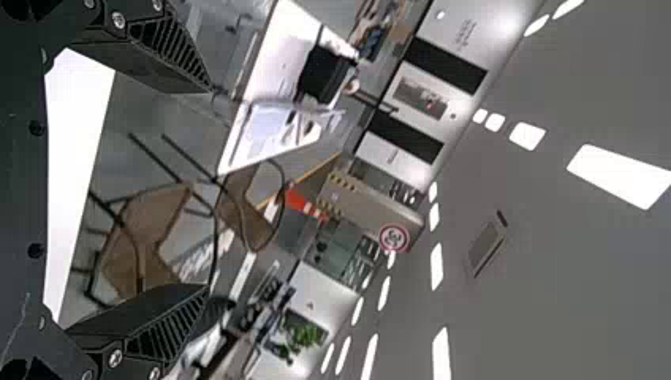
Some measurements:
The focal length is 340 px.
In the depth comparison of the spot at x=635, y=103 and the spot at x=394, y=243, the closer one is the spot at x=635, y=103.
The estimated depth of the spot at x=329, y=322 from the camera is 1054 centimetres.
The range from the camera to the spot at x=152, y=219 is 146 centimetres.
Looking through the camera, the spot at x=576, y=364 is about 196 centimetres away.
